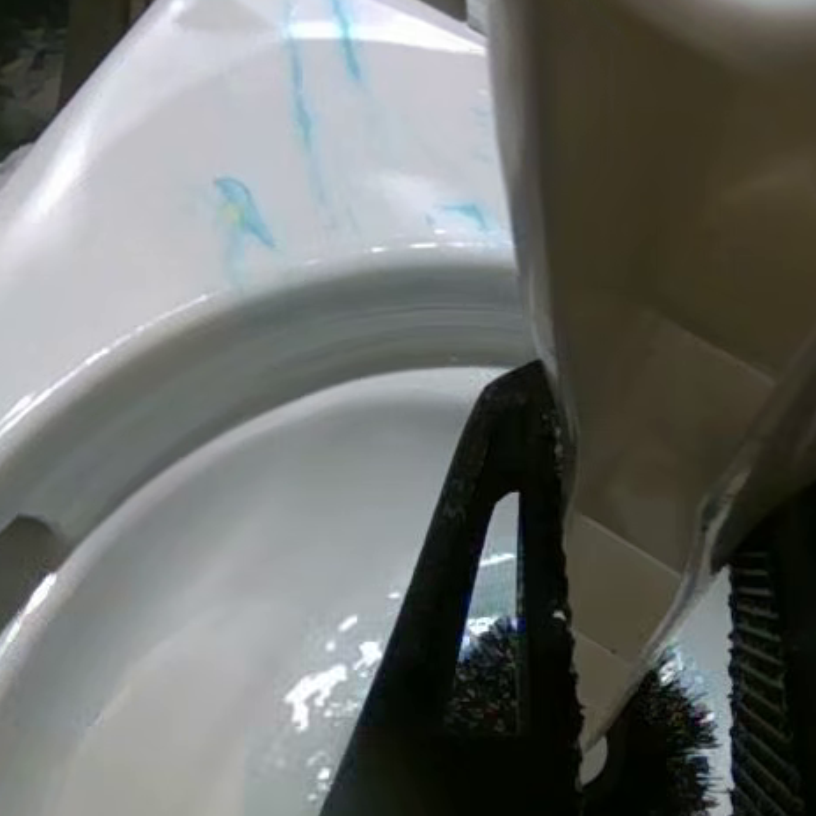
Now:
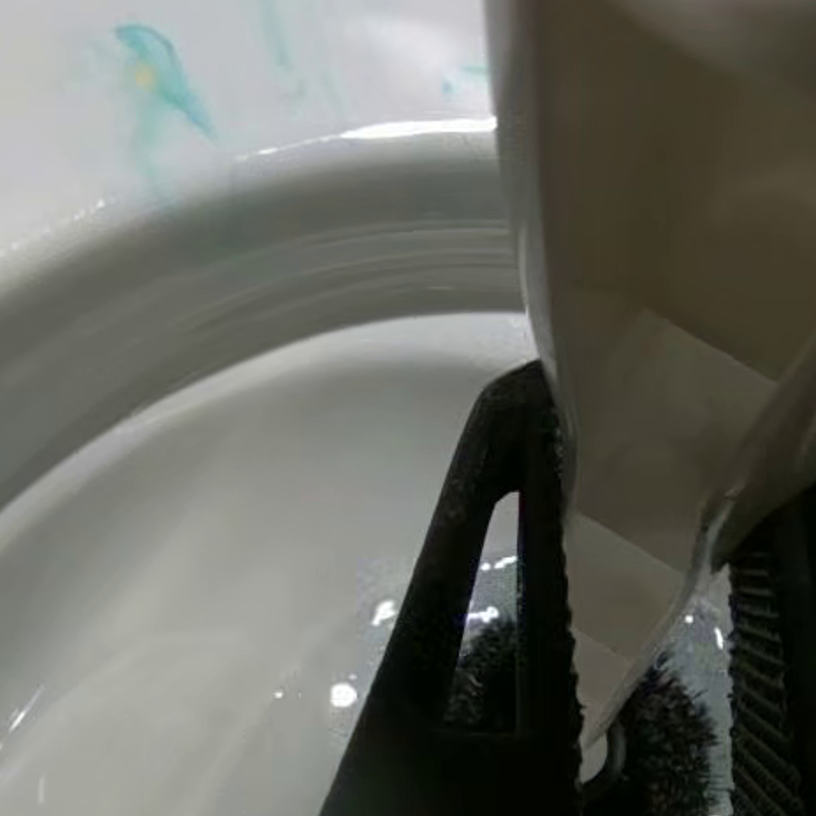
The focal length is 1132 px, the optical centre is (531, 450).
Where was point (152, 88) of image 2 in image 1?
[237, 221]
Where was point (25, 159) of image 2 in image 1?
[154, 268]
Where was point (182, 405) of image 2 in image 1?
[249, 432]
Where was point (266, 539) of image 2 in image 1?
[307, 532]
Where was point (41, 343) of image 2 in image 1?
[160, 388]
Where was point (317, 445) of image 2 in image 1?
[344, 463]
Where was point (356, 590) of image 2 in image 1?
[373, 574]
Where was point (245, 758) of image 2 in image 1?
[288, 700]
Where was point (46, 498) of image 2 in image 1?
[154, 496]
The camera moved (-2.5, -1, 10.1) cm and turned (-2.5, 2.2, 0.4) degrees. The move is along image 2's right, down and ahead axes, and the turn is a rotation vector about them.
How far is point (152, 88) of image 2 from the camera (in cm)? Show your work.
Match in image 1: (237, 221)
Lens distortion: small
Without the rotation = (237, 221) rotated by (2.5, -2.2, -0.4) degrees = (185, 169)
Disparity in y = 169 - 88 = 81 px
Pixels from centre = 169 - 450 = -281 px
Depth = (focal length * move down - pixels from centre * move ahead) / disparity = (1132 * (-1) - (-281) * 10.1) / 81 = (-1132 - (-2838.1)) / 81 = 1706.1 / 81 = 21.1 cm
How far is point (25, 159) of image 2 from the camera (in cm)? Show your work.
Match in image 1: (154, 268)
Lens distortion: small
Without the rotation = (154, 268) rotated by (2.5, -2.2, -0.4) degrees = (100, 217)
Disparity in x = 100 - 25 = 75 px
Pixels from centre = 100 - 531 = -431 px
Depth = (focal length * move right - pixels from centre * move ahead) / disparity = (1132 * (-2.5) - (-431) * 10.1) / 75 = (-2830 - (-4353.1)) / 75 = 1523.1 / 75 = 20.3 cm
